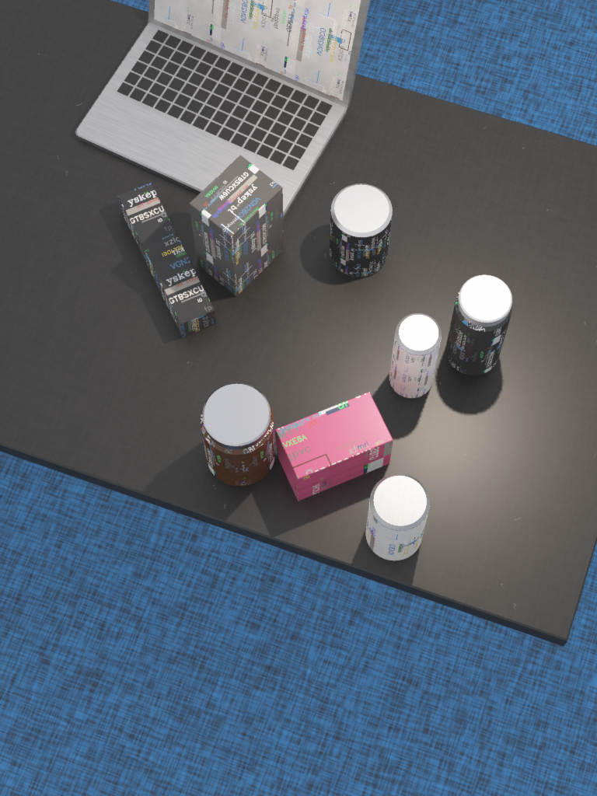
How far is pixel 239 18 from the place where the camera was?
1942 millimetres

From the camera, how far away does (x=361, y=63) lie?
9.933ft

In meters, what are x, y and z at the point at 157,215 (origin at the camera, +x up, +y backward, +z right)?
(0.228, -1.875, -0.177)

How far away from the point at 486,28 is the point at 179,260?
4.744ft

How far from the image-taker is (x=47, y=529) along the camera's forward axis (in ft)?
8.673

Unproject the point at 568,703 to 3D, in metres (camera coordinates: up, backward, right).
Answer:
(-0.514, -2.523, 0.455)

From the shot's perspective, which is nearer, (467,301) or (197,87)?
(467,301)

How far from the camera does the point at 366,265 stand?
1.854 m

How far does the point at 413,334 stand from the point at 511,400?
18.7cm

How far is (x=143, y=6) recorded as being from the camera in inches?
121.38

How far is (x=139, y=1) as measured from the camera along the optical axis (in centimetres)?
308.8

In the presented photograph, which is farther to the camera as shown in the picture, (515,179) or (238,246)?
(515,179)

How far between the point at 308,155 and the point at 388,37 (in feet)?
3.937

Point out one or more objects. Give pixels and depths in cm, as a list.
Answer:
- can (360,229): 178.6 cm

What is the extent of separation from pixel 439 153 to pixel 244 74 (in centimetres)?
28.1

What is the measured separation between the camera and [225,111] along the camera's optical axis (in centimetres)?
196.6

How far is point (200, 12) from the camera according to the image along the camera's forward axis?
1966mm

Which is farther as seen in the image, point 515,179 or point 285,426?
point 515,179
